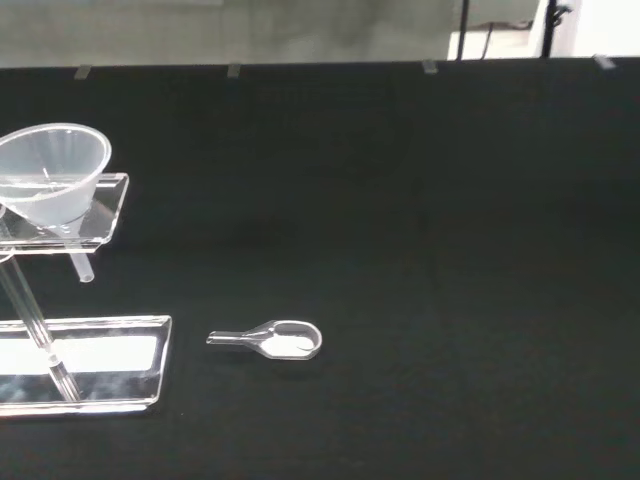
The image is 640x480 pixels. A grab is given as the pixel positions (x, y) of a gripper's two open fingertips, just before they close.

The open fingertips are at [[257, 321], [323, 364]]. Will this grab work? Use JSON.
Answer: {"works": true}

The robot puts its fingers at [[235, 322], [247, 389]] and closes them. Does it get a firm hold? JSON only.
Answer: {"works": false, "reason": "slips"}

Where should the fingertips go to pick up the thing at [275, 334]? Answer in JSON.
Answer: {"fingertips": [[277, 355], [291, 318]]}

